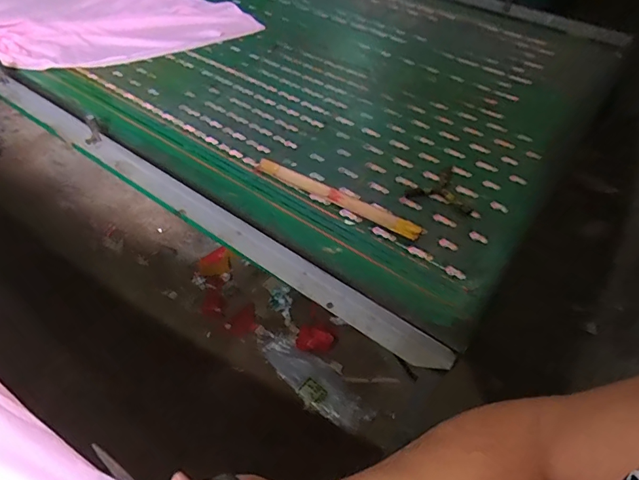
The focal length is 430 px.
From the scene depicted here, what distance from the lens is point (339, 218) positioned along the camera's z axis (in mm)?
829

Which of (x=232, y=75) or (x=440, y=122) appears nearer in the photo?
(x=440, y=122)

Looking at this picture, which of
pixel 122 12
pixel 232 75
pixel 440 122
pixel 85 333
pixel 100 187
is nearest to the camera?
pixel 440 122

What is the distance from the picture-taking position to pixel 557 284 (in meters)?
1.666

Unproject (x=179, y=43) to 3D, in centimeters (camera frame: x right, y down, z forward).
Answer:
(-39.8, -55.9, 122.1)

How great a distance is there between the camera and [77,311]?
164.0 centimetres

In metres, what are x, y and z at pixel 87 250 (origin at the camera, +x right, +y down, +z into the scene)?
(-0.972, 0.045, 1.795)

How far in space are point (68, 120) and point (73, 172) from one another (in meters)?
1.321

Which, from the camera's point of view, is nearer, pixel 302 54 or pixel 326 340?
pixel 302 54

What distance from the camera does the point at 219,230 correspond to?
822 millimetres

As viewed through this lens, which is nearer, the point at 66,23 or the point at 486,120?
the point at 486,120

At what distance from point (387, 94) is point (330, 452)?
97.4 centimetres

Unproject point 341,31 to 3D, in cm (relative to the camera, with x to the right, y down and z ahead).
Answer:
(6.5, -61.6, 126.6)

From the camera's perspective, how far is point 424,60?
45.33 inches

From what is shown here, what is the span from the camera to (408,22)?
133.1cm

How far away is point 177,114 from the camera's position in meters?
1.023

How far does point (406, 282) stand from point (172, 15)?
3.699ft

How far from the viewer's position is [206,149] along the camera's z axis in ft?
3.080

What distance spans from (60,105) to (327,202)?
2.276ft

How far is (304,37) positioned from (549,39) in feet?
2.533

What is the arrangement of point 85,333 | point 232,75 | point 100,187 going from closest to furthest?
1. point 232,75
2. point 85,333
3. point 100,187

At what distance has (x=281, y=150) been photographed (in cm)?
94.6

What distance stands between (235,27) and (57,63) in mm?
486
